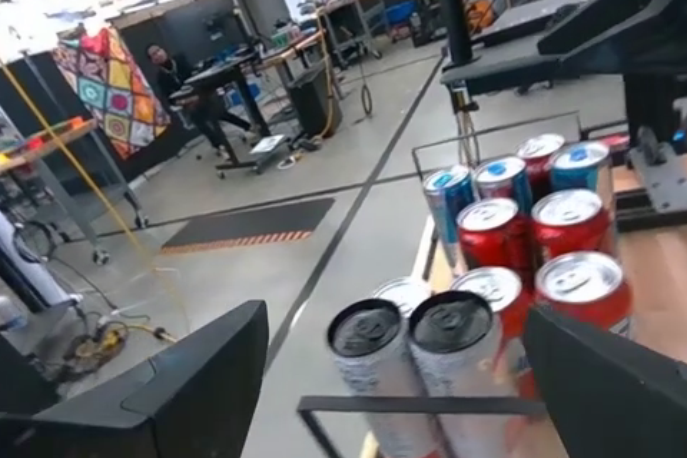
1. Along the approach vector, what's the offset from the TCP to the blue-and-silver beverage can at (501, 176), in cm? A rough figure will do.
36
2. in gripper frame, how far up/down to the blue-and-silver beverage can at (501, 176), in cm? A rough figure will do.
down by 4
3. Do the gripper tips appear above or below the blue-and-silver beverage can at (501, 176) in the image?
below
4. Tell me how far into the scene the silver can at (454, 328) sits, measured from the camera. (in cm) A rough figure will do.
28
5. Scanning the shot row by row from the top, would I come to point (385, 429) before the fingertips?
no
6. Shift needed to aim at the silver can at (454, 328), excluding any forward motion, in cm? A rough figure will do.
right by 5, down by 9
